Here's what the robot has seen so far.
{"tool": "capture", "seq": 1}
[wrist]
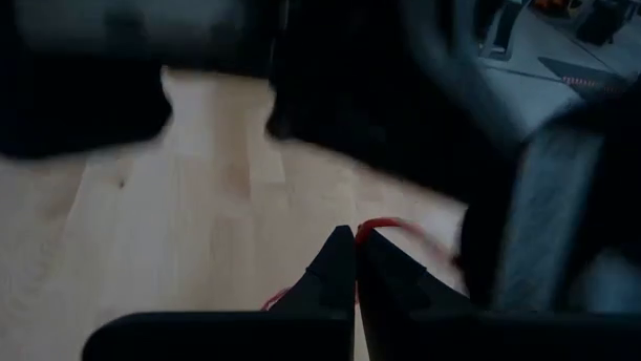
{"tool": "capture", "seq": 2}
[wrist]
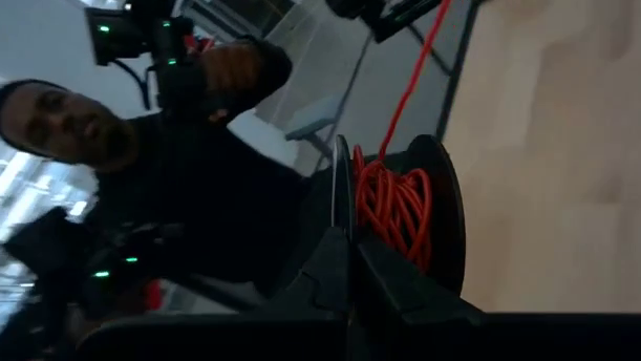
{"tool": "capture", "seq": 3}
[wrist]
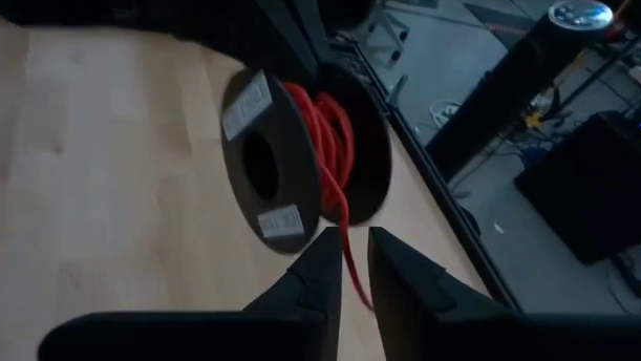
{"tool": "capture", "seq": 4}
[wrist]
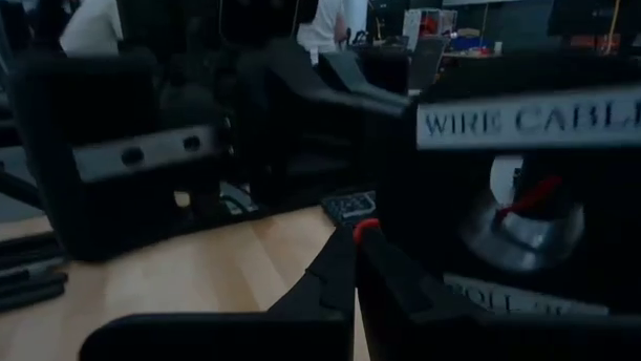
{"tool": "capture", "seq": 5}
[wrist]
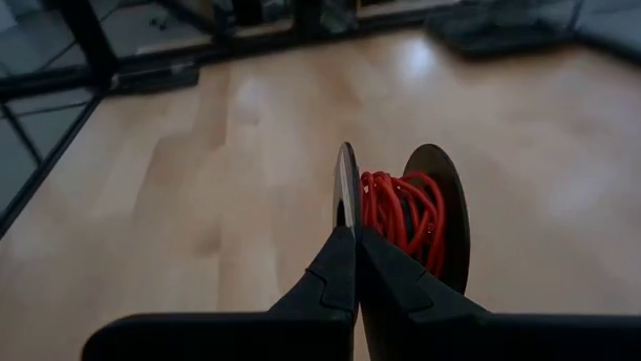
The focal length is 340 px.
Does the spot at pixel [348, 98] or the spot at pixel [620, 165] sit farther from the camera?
spot at pixel [348, 98]
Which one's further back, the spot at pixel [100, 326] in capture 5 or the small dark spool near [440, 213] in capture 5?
spot at pixel [100, 326] in capture 5
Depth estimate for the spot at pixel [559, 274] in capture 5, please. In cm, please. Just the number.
22.3
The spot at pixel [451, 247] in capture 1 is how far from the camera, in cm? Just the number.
42.4
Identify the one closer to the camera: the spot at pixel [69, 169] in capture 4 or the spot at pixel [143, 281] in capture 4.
spot at pixel [69, 169] in capture 4
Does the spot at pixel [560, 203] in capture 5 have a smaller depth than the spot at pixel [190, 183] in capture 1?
Yes.
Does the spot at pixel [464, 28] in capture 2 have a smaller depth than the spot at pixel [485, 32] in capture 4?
Yes.
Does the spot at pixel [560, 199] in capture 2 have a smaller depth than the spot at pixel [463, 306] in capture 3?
No.
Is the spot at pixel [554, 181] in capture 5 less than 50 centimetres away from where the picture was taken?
Yes.
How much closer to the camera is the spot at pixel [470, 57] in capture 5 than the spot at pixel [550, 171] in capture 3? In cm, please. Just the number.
138.6
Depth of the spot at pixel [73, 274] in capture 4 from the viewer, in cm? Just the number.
47.3
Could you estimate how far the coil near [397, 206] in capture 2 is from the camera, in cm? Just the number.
12.0
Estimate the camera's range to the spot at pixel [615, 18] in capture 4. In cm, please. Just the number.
195.6
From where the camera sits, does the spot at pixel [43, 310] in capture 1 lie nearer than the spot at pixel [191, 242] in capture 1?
Yes.
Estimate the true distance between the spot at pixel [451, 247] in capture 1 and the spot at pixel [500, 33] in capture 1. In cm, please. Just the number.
217.9
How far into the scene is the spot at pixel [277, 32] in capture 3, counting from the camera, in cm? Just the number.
13.3
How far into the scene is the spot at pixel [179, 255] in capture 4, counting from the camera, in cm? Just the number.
51.4
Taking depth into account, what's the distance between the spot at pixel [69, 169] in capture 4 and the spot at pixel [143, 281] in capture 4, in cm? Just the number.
42.7
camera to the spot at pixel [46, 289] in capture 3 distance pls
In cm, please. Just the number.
28.7
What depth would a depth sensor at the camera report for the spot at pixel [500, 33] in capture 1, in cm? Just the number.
210.5
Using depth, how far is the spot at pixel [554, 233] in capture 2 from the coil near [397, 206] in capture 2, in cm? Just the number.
26.0
